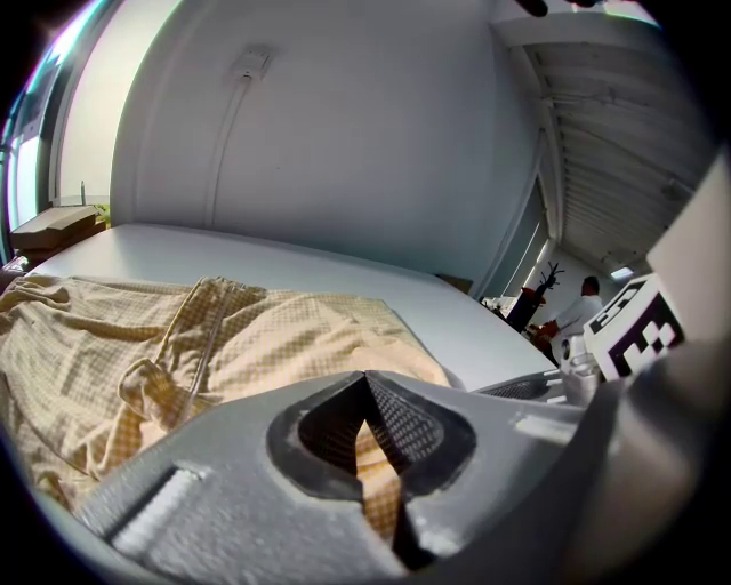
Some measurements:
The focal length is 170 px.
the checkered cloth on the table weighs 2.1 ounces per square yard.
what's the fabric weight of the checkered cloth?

2.1 ounces per square yard

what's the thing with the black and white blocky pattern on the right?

it looks like a printed square marker, the kind cameras use for tracking.

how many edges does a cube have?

a cube has 12 edges.

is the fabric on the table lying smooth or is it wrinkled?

it's wrinkled, with some bunched-up folds.

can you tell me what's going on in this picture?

a grey gripper is pinching a bit of yellowish checkered cloth that's spread over a white table, with a plain wall behind it and a person off in the background on the right.

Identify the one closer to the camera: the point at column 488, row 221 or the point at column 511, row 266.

the point at column 488, row 221

